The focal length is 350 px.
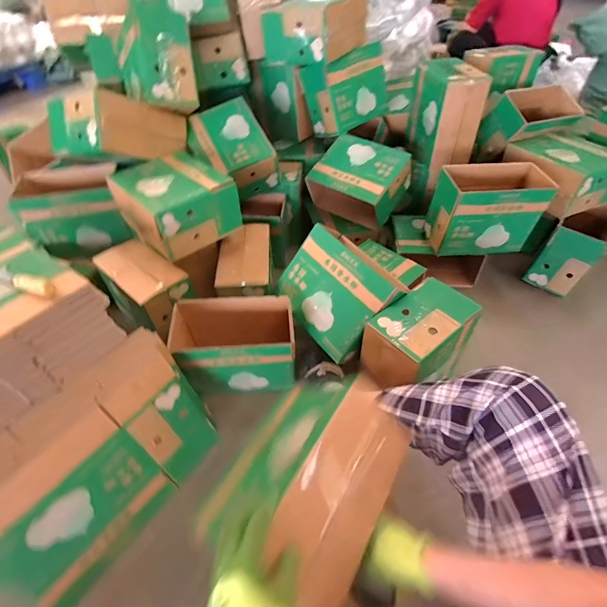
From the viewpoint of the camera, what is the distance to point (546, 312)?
3.652 ft

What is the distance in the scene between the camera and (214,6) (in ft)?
3.322

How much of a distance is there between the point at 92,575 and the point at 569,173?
4.841 ft

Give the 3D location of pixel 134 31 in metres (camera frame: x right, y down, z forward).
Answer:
(-0.432, -0.697, 0.896)

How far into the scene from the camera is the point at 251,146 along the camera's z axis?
1024mm

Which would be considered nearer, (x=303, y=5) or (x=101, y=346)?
(x=101, y=346)

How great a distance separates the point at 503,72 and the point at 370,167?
0.558 meters

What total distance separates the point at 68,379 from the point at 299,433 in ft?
1.411

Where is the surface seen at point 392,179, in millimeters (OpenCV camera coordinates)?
(273, -379, 1072)

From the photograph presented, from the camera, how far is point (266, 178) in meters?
1.083

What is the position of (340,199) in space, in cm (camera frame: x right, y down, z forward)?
(12.1, -33.6, 113.2)

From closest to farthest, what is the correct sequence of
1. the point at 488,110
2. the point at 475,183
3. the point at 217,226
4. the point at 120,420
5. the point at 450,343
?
the point at 120,420
the point at 450,343
the point at 217,226
the point at 475,183
the point at 488,110

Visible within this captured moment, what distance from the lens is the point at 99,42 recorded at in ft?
3.434

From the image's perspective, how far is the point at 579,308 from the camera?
1.092 m

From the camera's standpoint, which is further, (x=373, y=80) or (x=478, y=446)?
(x=373, y=80)

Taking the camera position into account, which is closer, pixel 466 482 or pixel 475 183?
pixel 466 482

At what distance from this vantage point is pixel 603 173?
3.510 ft

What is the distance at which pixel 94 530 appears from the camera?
23.62 inches

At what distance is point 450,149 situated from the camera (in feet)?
3.633

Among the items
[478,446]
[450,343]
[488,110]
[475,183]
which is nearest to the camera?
[478,446]

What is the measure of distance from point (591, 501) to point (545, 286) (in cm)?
87.9

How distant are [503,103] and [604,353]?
82.0 cm

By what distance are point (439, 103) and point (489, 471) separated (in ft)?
3.234
